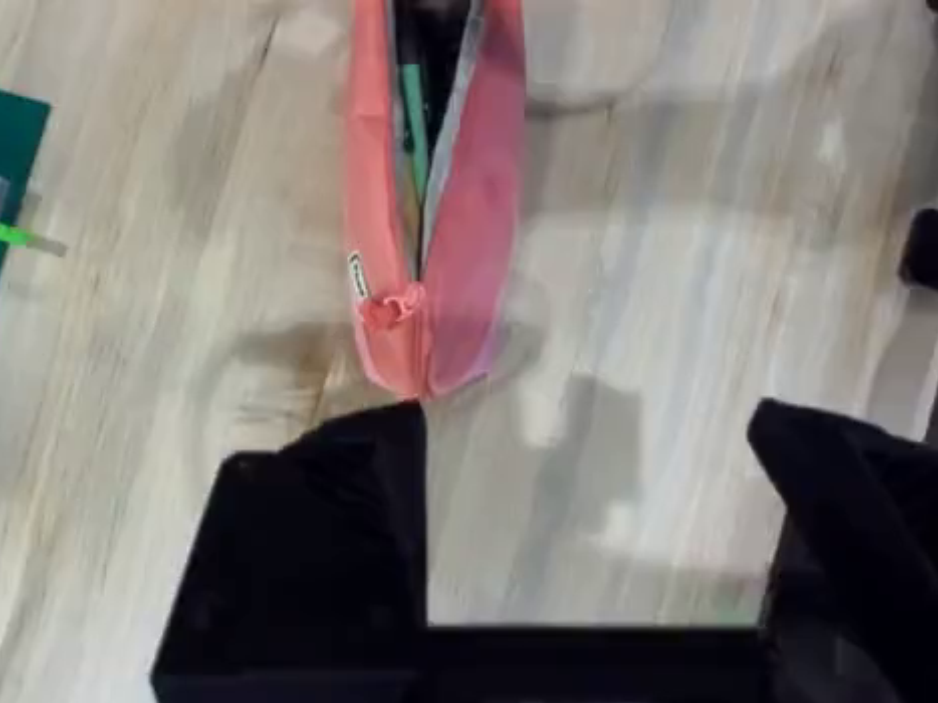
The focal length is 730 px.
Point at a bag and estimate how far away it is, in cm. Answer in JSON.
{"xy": [438, 59], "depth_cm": 40.7}
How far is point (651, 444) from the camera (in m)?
0.439
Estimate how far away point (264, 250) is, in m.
0.436
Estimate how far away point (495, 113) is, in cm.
36.7
